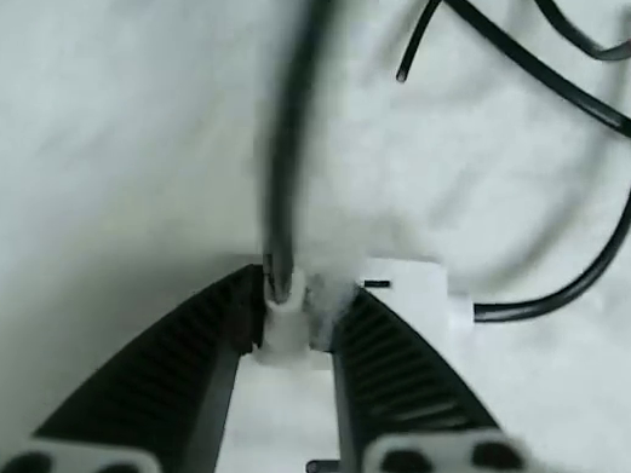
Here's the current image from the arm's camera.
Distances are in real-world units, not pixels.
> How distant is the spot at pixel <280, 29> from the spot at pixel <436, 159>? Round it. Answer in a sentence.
The spot at pixel <436, 159> and the spot at pixel <280, 29> are 0.06 m apart.
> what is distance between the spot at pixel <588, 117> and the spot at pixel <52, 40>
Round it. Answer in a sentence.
Taking depth into account, the spot at pixel <588, 117> and the spot at pixel <52, 40> are 0.17 m apart.
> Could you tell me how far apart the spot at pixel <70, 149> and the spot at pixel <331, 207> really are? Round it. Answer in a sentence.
In the real scene, the spot at pixel <70, 149> and the spot at pixel <331, 207> are separated by 0.08 m, point to point.
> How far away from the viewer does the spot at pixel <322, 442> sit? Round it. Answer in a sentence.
The spot at pixel <322, 442> lies at roughly 0.15 m from the camera.
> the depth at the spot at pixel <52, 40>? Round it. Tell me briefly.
The spot at pixel <52, 40> sits 0.17 m from the camera.
